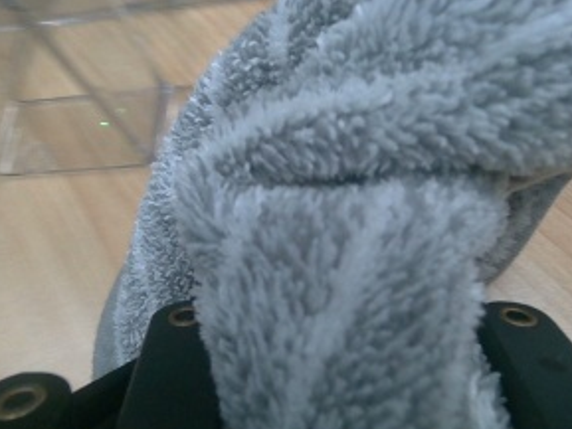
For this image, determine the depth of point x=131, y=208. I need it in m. 0.187 metres
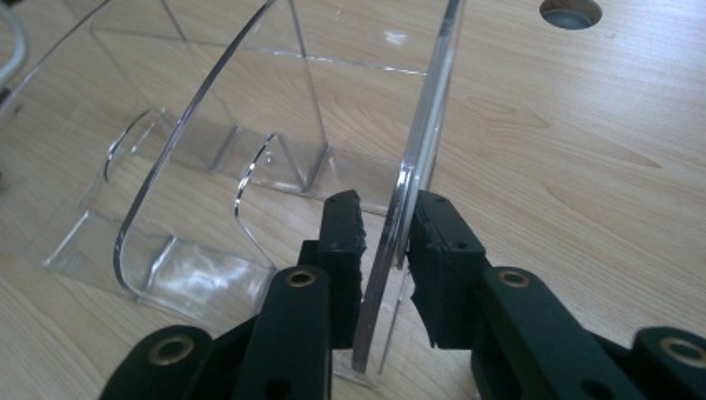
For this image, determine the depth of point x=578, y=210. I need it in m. 0.229 metres
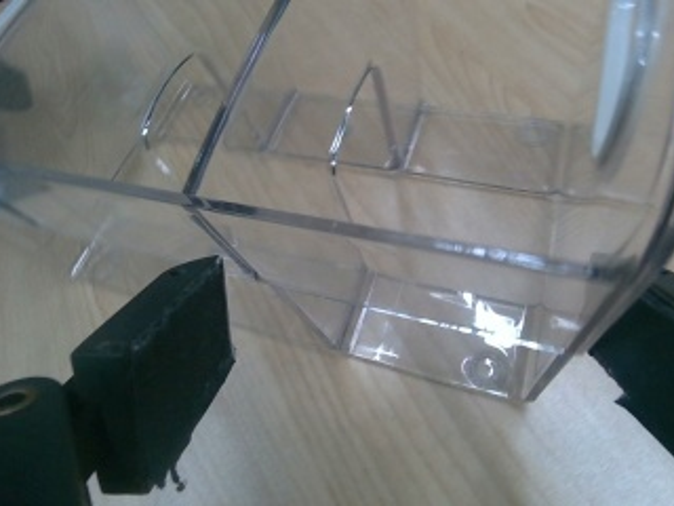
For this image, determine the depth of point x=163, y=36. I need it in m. 0.346 metres
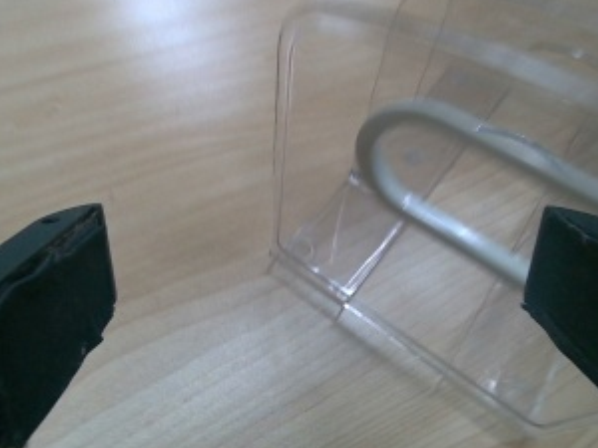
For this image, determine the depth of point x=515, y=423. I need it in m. 0.194 metres
